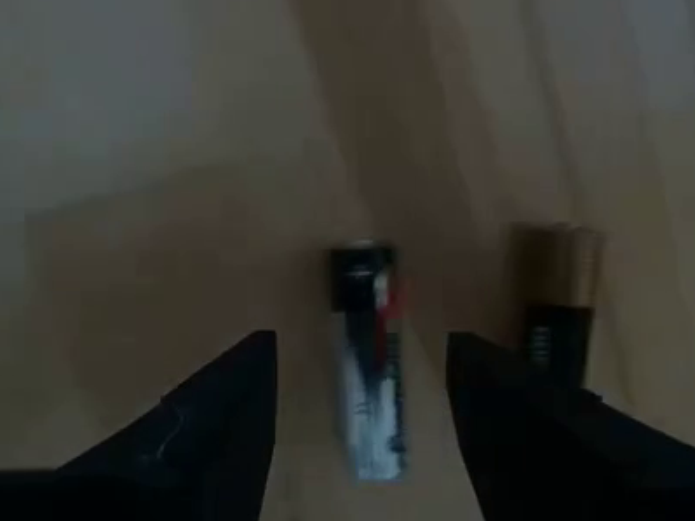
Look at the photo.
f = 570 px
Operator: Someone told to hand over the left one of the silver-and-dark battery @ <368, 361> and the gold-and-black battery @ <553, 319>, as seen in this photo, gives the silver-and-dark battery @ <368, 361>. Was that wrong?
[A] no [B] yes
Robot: A
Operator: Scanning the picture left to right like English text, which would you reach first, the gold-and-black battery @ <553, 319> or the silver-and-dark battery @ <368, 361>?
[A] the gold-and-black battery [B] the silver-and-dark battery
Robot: B
